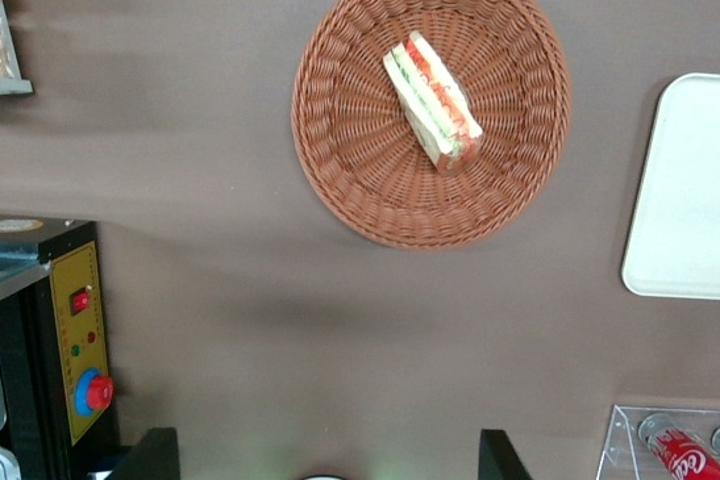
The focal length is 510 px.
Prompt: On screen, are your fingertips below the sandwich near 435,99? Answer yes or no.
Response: Yes

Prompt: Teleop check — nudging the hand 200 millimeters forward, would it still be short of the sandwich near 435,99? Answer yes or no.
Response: Yes

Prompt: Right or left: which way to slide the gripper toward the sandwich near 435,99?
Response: Right

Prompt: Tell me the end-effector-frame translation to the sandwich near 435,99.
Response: Right 76 millimeters, up 163 millimeters, forward 356 millimeters

